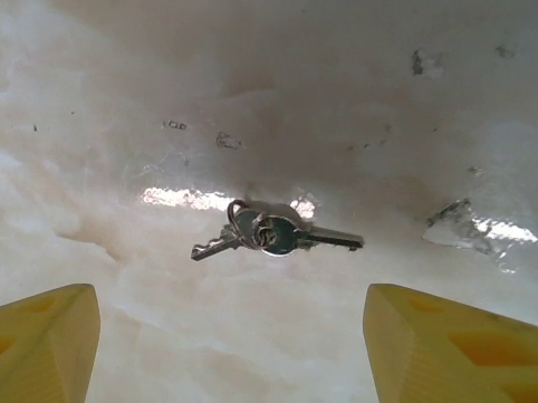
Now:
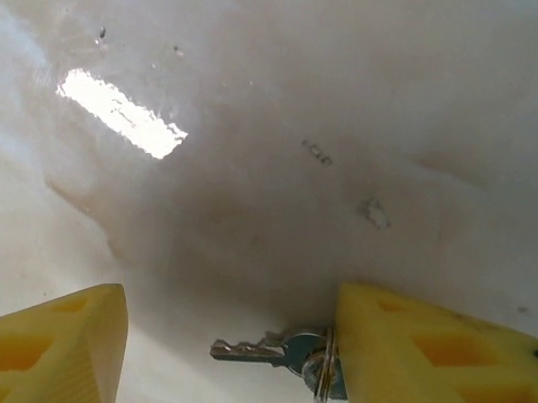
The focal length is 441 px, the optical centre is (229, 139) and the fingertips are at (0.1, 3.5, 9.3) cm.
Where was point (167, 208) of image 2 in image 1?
[123, 208]
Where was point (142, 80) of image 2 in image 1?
[66, 142]
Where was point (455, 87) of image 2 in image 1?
[213, 40]
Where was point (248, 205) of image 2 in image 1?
[160, 179]
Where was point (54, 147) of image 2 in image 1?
[48, 210]
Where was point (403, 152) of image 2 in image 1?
[214, 94]
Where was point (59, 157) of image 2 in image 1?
[54, 214]
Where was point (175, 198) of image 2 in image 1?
[121, 199]
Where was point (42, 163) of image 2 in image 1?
[48, 224]
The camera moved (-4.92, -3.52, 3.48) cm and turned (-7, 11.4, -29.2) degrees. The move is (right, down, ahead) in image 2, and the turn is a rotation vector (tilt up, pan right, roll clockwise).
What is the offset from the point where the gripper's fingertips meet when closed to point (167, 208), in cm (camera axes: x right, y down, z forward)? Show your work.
In image 1: (123, 208)
Lens distortion: small
Without the rotation = (123, 208) rotated by (7, -11.4, 29.2) degrees = (20, 71)
Parallax in x = 20 - 167 = -147 px
Pixels from centre = 20 - 229 = -209 px
Depth = (focal length · move right - pixels from centre · move ahead) / parallax = (441 · (-4.92) - (-209) · 3.48) / (-147) = (-2169.72 - (-727.32)) / (-147) = -1442.4 / (-147) = 9.8 cm
Right of the camera = (x - centre x) · depth / focal length = (167 - 229) · 9.8 / 441 = -1.4 cm
Down from the camera = (y - centre y) · depth / focal length = (208 - 139) · 9.8 / 441 = 1.5 cm
From the fingertips = (right, down, depth) - fingertips = (-1.4, 1.5, 9.8) - (0.1, 3.5, 9.3) = (-1.5, -2.0, 0.5) cm
Between the fingers? maybe
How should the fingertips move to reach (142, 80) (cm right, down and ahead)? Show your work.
In image 1: (66, 142)
Lens distortion: small
Without the rotation = (66, 142) rotated by (7, -11.4, 29.2) degrees = (-7, -26)
Parallax in x = -7 - 142 = -149 px
Pixels from centre = -7 - 229 = -236 px
Depth = (focal length · move right - pixels from centre · move ahead) / parallax = (441 · (-4.92) - (-236) · 3.48) / (-149) = (-2169.72 - (-821.28)) / (-149) = -1348.44 / (-149) = 9.0 cm
Right of the camera = (x - centre x) · depth / focal length = (142 - 229) · 9.0 / 441 = -1.8 cm
Down from the camera = (y - centre y) · depth / focal length = (80 - 139) · 9.0 / 441 = -1.2 cm
From the fingertips = (right, down, depth) - fingertips = (-1.8, -1.2, 9.0) - (0.1, 3.5, 9.3) = (-1.9, -4.7, -0.3) cm
Between the fingers? no
